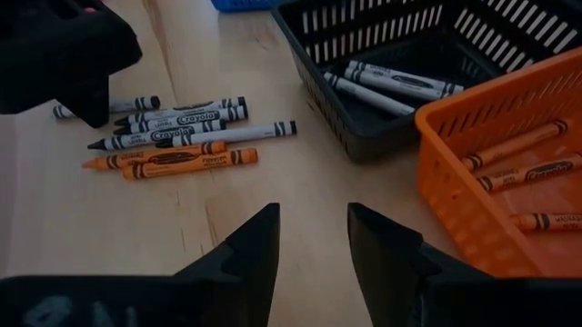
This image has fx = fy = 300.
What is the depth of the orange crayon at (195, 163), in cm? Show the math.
Physical size ≈ 8.3 cm
Endpoints: (123, 174), (257, 154)
Size in the image = √((257 - 123)² + (174 - 154)²) = 135 px
Distance = focal length · physical size / size in the image = 300 · 8.3 / 135 = 18.4 cm
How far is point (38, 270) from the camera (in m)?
0.16
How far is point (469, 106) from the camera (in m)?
0.13
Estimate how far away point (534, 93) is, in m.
0.14
